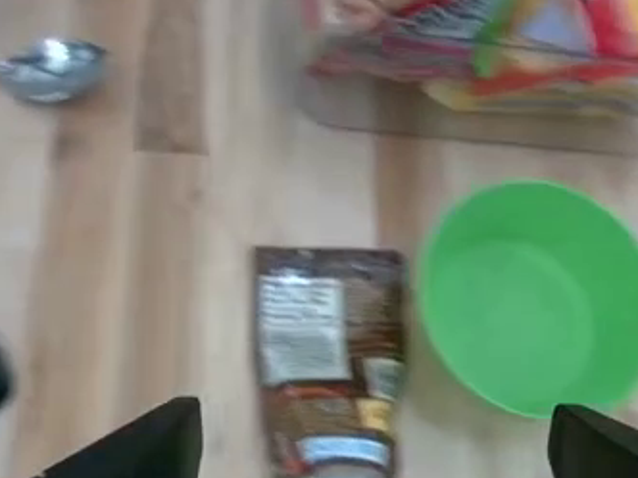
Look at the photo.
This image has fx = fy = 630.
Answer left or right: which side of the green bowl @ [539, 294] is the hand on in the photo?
Left
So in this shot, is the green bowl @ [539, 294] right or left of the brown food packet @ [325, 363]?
Right
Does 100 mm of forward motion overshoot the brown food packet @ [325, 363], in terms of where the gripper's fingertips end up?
No
